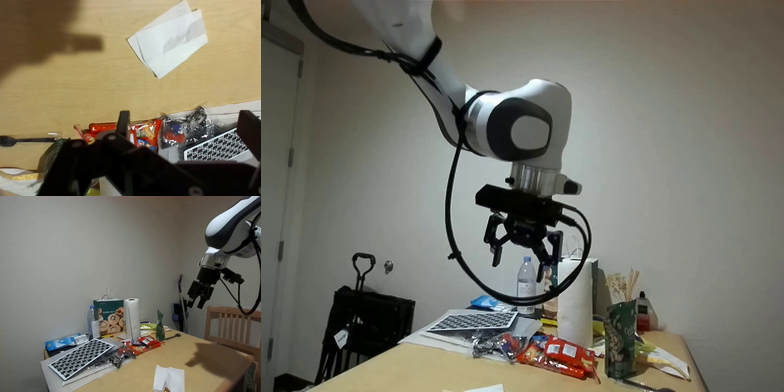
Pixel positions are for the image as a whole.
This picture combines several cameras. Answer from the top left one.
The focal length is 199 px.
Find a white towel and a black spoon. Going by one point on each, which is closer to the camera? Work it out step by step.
White towel: at (168, 40), depth ≈ 45.7 cm
Black spoon: at (27, 140), depth ≈ 52.3 cm
Compare the depths: 45.7 < 52.3
Answer: white towel
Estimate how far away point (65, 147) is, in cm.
10.5
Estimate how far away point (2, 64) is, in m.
0.398
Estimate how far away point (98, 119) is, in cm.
54.2
